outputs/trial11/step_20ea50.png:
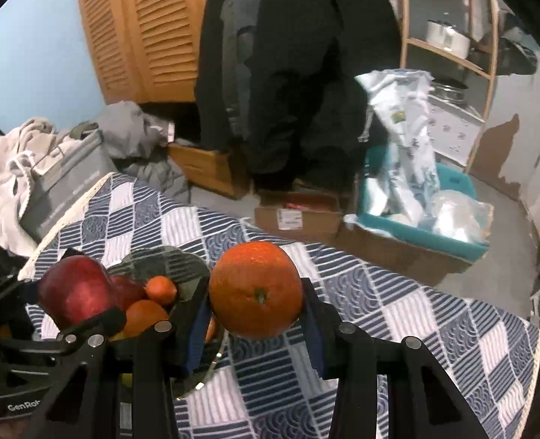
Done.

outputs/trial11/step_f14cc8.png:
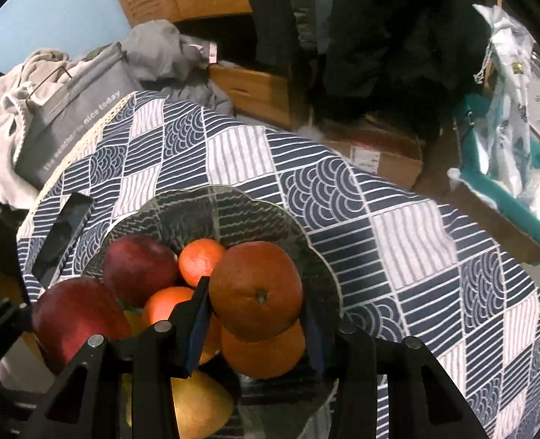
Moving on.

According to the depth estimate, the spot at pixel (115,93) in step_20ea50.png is 79 cm from the camera.
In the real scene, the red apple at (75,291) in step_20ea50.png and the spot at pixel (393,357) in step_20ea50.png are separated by 17 cm, point to point.
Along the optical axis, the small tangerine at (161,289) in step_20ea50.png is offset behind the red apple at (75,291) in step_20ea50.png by 19 cm.
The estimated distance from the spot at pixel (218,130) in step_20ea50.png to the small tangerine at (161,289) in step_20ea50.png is 47 cm.
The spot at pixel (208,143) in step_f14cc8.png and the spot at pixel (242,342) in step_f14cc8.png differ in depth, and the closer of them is the spot at pixel (242,342) in step_f14cc8.png.
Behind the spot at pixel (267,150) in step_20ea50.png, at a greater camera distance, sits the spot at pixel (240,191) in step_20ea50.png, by 40 cm.
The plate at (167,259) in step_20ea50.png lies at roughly 36 cm from the camera.
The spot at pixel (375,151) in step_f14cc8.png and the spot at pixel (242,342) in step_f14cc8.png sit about 53 cm from each other.
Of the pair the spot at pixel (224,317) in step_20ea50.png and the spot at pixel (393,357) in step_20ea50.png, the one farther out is the spot at pixel (224,317) in step_20ea50.png.
